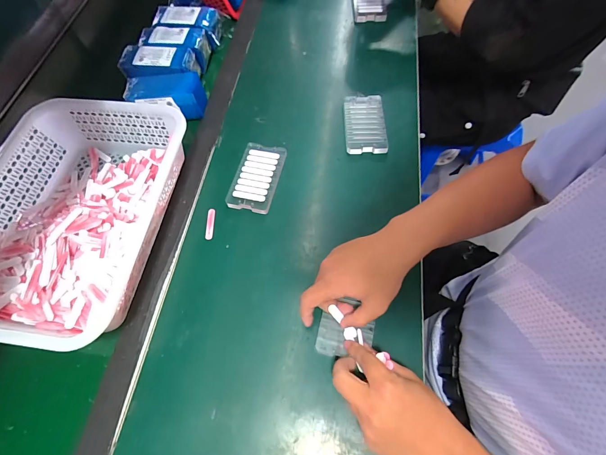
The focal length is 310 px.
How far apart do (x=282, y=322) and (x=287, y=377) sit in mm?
65

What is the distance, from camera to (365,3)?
70.4cm

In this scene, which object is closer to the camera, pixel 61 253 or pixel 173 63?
pixel 61 253

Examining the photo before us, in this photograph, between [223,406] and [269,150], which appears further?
[269,150]

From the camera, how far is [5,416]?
0.384 meters

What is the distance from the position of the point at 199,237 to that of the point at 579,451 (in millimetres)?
451

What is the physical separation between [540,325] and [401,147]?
0.358m

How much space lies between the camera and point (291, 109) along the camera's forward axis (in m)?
0.584

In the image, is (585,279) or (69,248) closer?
(585,279)

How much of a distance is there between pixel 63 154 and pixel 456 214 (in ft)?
2.065

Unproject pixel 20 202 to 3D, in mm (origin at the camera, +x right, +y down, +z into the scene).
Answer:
(-434, -39, 483)

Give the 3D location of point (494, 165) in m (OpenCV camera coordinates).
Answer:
(0.242, -0.079, 0.397)

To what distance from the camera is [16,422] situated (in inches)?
14.94

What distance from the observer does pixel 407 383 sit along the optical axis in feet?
1.014

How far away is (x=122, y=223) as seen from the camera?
43.5 centimetres

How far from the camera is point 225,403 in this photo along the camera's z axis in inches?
14.62

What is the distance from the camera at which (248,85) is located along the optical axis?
23.91 inches

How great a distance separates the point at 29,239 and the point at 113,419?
0.874ft

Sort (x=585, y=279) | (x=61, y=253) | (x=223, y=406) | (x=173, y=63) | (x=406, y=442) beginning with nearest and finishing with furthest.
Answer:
1. (x=585, y=279)
2. (x=406, y=442)
3. (x=223, y=406)
4. (x=61, y=253)
5. (x=173, y=63)

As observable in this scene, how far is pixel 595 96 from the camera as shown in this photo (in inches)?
29.56

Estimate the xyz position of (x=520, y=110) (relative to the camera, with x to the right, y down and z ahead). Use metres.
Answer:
(0.547, -0.294, 0.789)

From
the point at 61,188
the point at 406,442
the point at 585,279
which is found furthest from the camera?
the point at 61,188

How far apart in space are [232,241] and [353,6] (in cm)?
61.8
